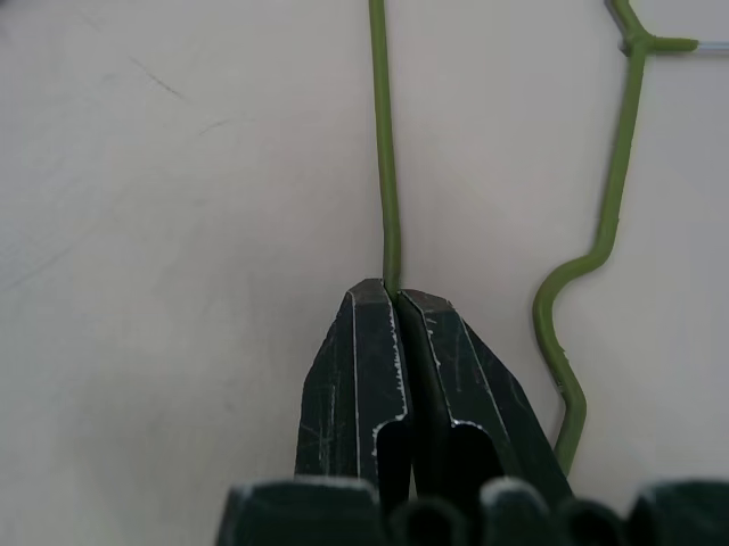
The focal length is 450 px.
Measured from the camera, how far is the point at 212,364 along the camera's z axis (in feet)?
0.339

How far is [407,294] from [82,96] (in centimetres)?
10.4

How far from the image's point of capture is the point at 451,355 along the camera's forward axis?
0.067 m

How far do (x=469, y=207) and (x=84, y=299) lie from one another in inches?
3.84

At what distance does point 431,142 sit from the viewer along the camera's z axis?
0.124 m

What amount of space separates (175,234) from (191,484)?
58mm

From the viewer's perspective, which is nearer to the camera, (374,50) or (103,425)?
(103,425)

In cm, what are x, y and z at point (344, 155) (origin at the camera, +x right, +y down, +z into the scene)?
(-0.4, -3.1, 12.2)

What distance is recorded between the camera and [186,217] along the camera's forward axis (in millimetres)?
115

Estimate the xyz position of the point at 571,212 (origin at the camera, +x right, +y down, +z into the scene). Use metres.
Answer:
(0.058, -0.016, 0.123)

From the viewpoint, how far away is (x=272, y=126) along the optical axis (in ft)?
0.407

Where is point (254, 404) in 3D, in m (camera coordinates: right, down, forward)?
(-0.024, 0.030, 0.102)

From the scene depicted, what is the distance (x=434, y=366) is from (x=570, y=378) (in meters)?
0.055

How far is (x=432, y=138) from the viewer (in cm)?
12.5

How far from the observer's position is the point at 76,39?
0.124 m

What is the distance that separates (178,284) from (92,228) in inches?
1.05

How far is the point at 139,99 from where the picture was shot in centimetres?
12.2

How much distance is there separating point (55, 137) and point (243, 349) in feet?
0.251

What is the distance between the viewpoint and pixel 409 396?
0.062 metres

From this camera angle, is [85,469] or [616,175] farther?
[616,175]
